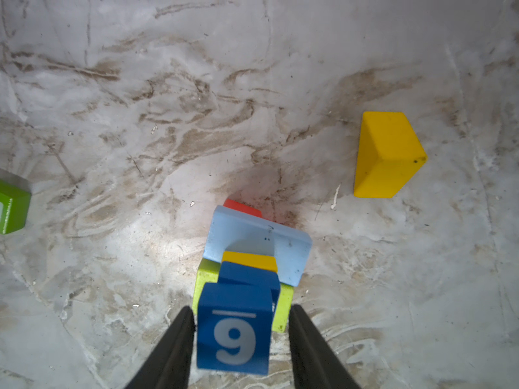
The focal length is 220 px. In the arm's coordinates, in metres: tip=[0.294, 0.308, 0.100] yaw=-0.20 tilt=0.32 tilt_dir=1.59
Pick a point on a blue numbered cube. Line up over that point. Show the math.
Blue numbered cube: at (235, 333)
Spot straight below the gripper: (239, 317)
Error right in the picture ~ -0.001 m
Error up in the picture ~ 0.001 m
Picture right, in the arm's axes = (cos(yaw), sin(yaw)) = (cos(-0.20), sin(-0.20)) = (0.980, -0.199)
Picture up, in the arm's axes = (-sin(yaw), cos(yaw)) = (0.199, 0.980)
Move = error right * picture right + error up * picture up = -0.001 * (0.980, -0.199) + 0.001 * (0.199, 0.980) = (-0.001, 0.001) m
Goal = tip + move = (0.294, 0.308) + (-0.001, 0.001) = (0.293, 0.309) m
Length of the move = sqrt((-0.001)**2 + 0.001**2) = 0.001 m
Lined up before the move (within 0.02 m)? 0.001 < 0.02, so yes
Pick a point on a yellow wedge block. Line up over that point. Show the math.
Yellow wedge block: at (387, 155)
Spot straight below the gripper: (239, 317)
Error right in the picture ~ 0.087 m
Error up in the picture ~ 0.066 m
Picture right, in the arm's axes = (cos(yaw), sin(yaw)) = (cos(-0.20), sin(-0.20)) = (0.980, -0.199)
Picture up, in the arm's axes = (-sin(yaw), cos(yaw)) = (0.199, 0.980)
Move = error right * picture right + error up * picture up = 0.087 * (0.980, -0.199) + 0.066 * (0.199, 0.980) = (0.098, 0.047) m
Goal = tip + move = (0.294, 0.308) + (0.098, 0.047) = (0.392, 0.355) m
Length of the move = sqrt(0.098**2 + 0.047**2) = 0.109 m
Lined up before the move (within 0.02 m)? 0.109 >= 0.02, so no
